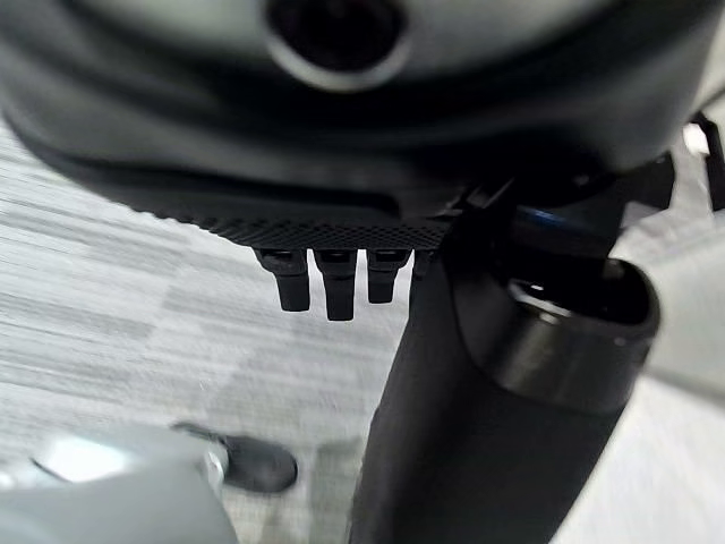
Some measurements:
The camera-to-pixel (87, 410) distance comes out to 20.5 in.
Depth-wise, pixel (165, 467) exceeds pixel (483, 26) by 3.6 in.
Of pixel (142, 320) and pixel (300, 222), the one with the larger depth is pixel (142, 320).
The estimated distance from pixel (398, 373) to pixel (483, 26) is 2.5 in.
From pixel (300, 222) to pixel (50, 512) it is 4.2 in.
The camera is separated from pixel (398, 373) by 3.0 in.
